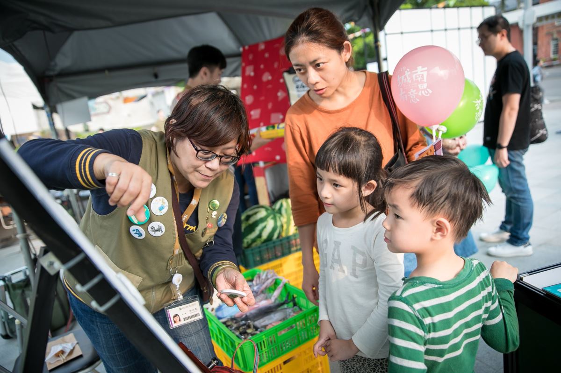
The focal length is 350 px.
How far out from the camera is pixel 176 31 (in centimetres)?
512

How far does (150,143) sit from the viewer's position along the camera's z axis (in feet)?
4.76

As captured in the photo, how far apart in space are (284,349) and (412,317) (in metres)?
1.19

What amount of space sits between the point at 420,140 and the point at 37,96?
5.89m

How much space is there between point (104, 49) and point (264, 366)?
200 inches

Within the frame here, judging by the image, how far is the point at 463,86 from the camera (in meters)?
1.89

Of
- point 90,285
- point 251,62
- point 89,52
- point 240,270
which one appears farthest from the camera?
point 89,52

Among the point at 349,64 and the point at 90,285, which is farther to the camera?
the point at 349,64

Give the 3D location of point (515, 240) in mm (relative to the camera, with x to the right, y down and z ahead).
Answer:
(2514, 580, 3779)

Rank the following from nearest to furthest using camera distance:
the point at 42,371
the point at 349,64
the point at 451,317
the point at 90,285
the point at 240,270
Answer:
1. the point at 90,285
2. the point at 42,371
3. the point at 451,317
4. the point at 349,64
5. the point at 240,270

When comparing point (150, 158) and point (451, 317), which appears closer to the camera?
point (451, 317)

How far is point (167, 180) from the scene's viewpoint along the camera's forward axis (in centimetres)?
143

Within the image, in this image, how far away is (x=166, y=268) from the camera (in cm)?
151

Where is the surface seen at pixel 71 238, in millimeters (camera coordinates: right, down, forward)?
(-425, 105, 718)

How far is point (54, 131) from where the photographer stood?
5.56m

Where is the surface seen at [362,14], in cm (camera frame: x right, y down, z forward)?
(92, -194, 397)

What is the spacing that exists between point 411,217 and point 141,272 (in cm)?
108

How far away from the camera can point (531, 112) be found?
11.9 ft

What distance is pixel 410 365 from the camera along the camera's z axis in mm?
1072

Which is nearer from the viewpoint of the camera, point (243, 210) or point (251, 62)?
point (251, 62)

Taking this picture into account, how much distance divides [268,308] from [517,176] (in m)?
2.94

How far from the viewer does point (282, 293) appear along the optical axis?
2615mm

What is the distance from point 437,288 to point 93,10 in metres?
3.39
